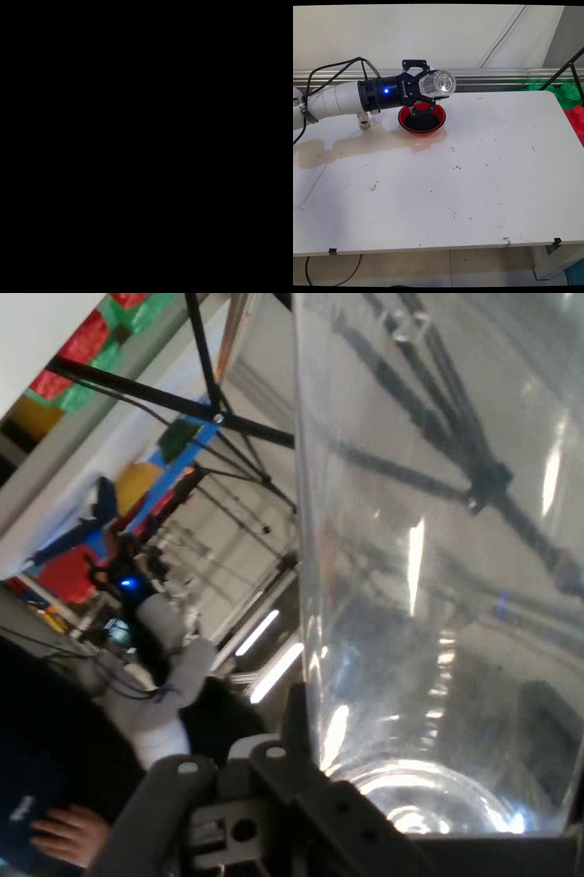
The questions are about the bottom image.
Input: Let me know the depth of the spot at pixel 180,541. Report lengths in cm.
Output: 519.2
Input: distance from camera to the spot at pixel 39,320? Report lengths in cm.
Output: 52.8
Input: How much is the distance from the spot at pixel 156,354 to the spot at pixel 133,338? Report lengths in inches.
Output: 1.7
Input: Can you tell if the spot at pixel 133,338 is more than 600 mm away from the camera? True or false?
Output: true
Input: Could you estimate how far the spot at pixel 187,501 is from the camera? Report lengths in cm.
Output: 512.9
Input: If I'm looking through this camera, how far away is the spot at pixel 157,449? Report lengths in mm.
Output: 1888
